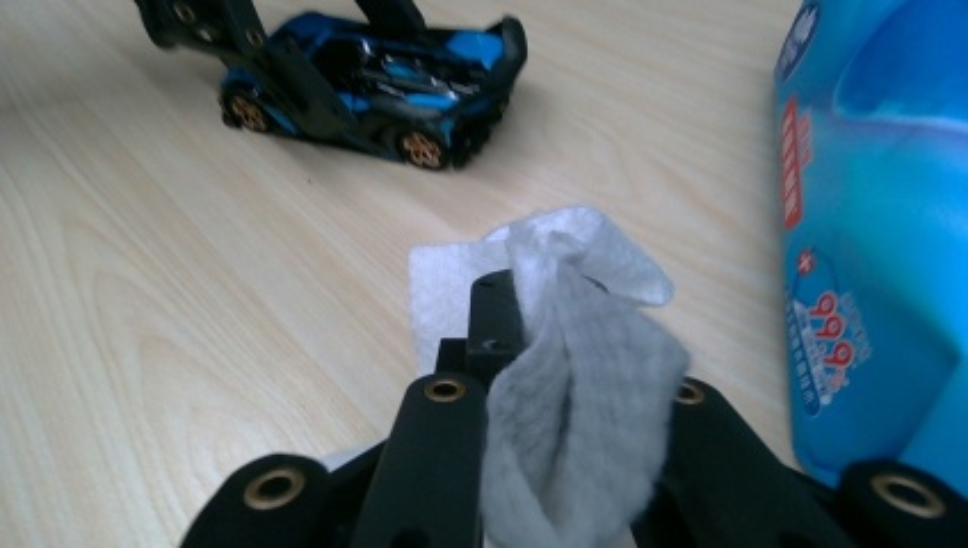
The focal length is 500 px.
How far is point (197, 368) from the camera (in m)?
0.162
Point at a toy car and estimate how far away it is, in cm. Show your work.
Pixel: (384, 85)
Edge pixels: (156, 43), (508, 99)
Apparent size = √((508 − 156)² + (99 − 43)²) = 356 px
Physical size ≈ 13.6 cm
Distance from the camera = focal length × physical size / apparent size = 500 × 13.6 / 356 = 19.1 cm
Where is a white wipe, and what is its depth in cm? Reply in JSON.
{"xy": [578, 398], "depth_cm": 7.7}
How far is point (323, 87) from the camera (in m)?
0.198
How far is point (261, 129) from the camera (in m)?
0.232
